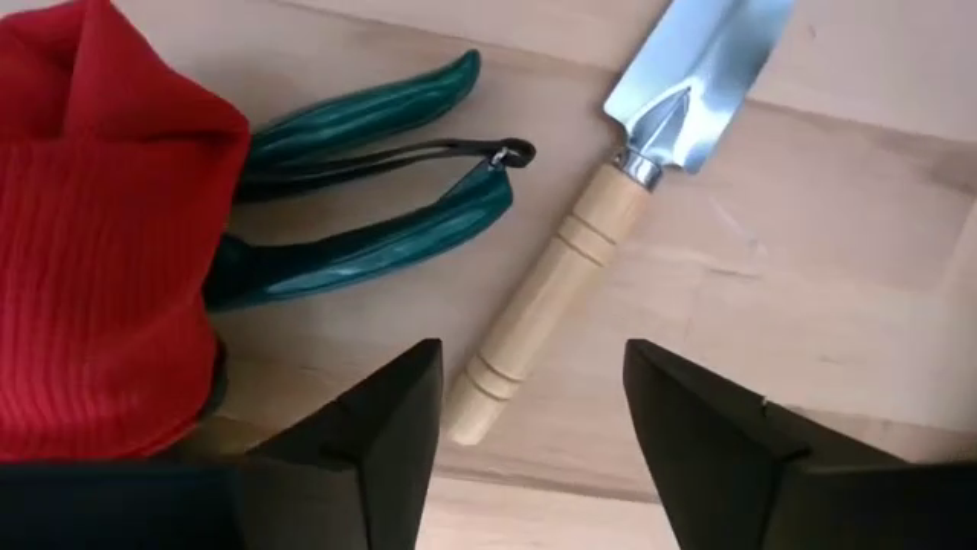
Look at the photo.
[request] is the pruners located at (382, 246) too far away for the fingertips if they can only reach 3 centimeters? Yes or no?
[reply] Yes
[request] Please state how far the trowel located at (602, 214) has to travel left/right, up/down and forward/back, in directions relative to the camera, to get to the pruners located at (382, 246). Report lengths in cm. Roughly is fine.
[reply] left by 6 / down by 1 / back by 1
